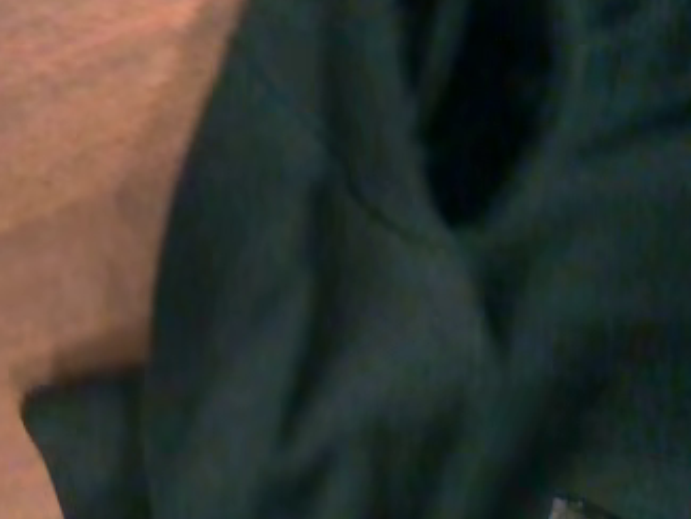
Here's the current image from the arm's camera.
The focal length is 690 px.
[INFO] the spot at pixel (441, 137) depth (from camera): 212 millimeters.
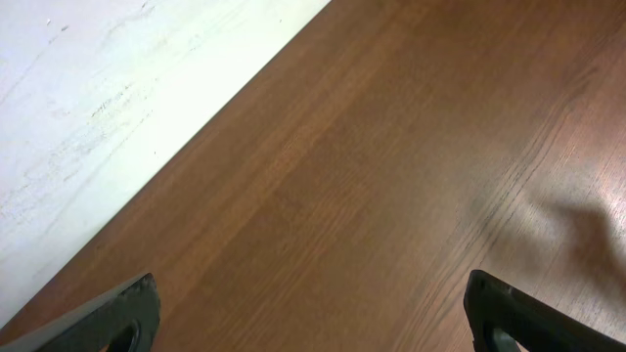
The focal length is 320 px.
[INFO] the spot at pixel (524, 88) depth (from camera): 489 millimeters.
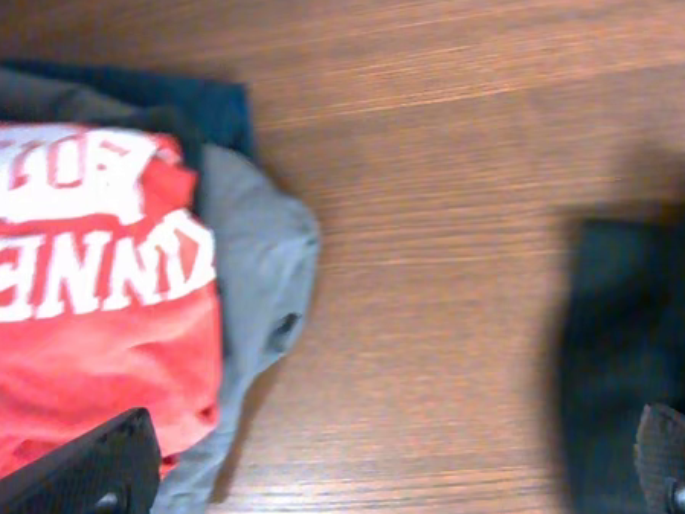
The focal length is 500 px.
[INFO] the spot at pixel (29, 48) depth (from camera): 399 millimeters.
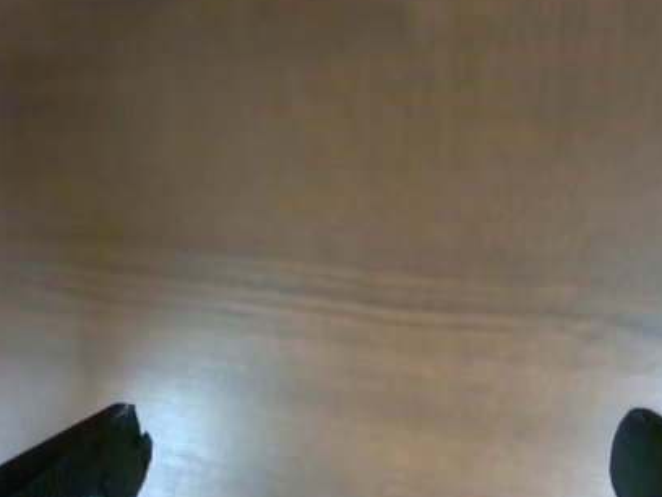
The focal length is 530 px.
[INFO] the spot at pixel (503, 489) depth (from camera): 273 millimeters.
